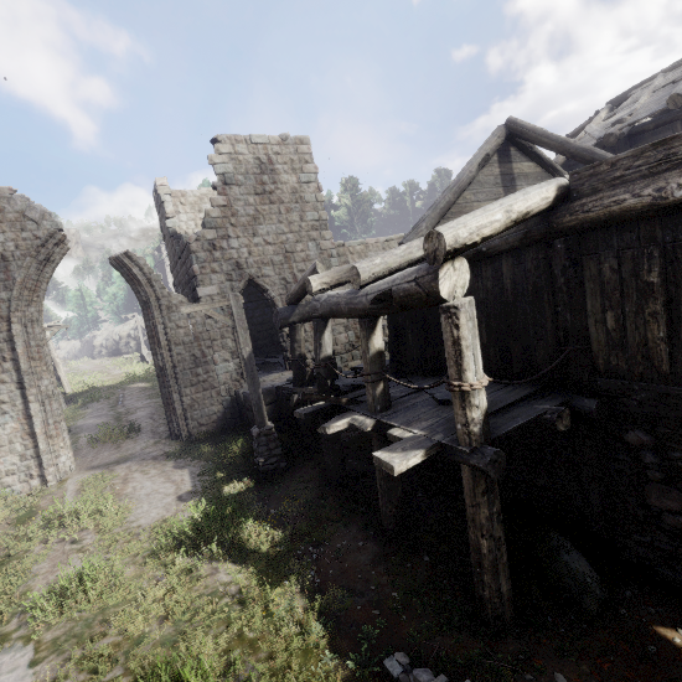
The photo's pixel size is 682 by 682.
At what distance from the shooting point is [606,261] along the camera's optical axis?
17.0 ft

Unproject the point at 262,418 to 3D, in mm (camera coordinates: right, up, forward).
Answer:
(-2069, -2001, 10483)

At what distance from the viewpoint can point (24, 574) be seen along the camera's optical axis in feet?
25.8

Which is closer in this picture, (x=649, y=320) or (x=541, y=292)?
(x=649, y=320)

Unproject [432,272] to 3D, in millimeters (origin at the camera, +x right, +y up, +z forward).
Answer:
(1128, 866, 4898)

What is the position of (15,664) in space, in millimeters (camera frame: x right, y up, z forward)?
(-4602, -4544, 5777)

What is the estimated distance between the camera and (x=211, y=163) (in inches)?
585

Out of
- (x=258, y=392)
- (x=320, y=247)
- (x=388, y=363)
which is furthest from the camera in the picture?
(x=320, y=247)

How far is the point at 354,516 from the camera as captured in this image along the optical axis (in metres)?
8.03

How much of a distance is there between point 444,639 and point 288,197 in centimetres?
1522

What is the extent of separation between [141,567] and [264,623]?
10.00ft

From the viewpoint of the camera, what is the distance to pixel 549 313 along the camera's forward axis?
609cm

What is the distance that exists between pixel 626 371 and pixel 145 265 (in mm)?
13884

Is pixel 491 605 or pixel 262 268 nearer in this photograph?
pixel 491 605

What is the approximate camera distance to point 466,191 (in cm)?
1095

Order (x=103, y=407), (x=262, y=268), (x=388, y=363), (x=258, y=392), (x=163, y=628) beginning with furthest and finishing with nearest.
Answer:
(x=103, y=407)
(x=262, y=268)
(x=388, y=363)
(x=258, y=392)
(x=163, y=628)

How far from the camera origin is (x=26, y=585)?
7.51 m

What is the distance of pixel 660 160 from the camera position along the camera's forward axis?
4499 mm

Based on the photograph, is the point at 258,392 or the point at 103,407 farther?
the point at 103,407

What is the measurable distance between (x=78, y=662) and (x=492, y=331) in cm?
799

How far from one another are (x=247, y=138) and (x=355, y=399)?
1285 centimetres

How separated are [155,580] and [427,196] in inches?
2790

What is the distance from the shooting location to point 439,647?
5.10 metres
